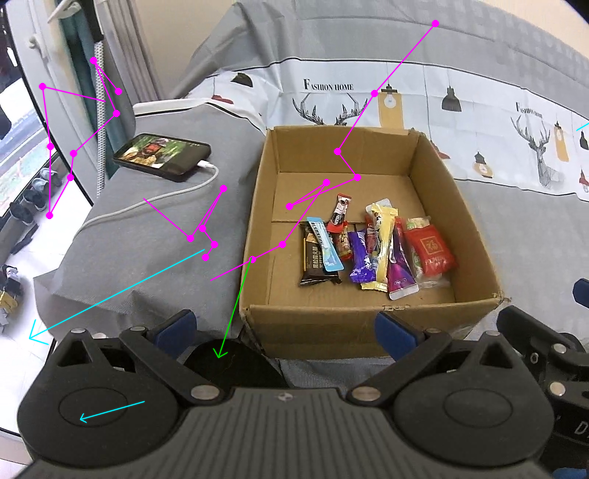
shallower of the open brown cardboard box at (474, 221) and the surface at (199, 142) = The open brown cardboard box at (474, 221).
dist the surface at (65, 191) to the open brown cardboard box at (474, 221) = 2529mm.
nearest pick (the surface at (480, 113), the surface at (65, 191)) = The surface at (480, 113).
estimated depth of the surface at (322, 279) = 361mm.
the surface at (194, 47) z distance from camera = 747mm.
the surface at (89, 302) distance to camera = 232mm.
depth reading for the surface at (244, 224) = 399mm.
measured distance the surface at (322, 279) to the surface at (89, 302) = 288mm.
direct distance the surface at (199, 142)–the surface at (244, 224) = 140mm.
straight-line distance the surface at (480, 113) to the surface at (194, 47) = 935mm.
